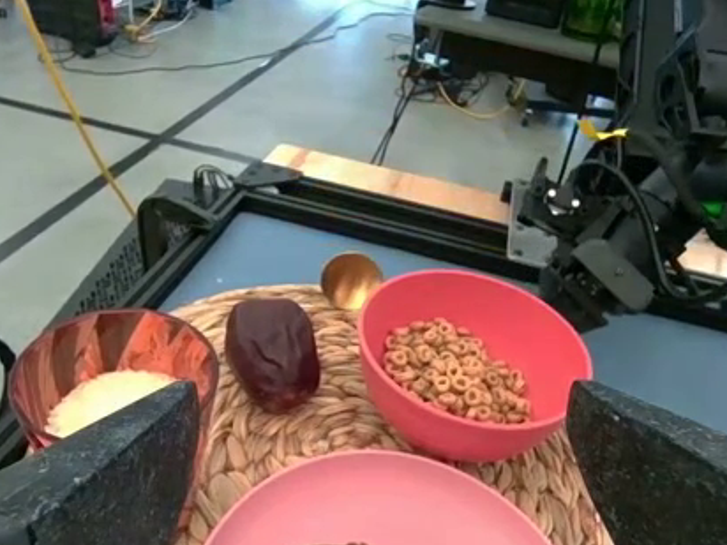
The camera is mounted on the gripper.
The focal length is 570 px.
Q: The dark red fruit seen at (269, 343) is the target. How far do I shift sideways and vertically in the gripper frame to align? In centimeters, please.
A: 5.6 cm left / 8.8 cm down
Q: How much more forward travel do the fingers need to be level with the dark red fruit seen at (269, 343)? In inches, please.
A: approx. 9.7 in
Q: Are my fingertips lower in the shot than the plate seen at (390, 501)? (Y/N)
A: N
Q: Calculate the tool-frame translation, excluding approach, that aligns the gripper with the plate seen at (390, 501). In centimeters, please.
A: 2.0 cm right / 16.1 cm down
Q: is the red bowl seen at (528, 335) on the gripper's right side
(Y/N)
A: Y
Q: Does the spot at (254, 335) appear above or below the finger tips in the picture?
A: above
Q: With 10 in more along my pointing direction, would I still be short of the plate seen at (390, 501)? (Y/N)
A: N
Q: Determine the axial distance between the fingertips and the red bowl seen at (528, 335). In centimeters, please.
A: approx. 28.2 cm
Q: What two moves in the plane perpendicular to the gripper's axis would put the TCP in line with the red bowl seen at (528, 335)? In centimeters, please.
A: 12.5 cm right / 9.7 cm down
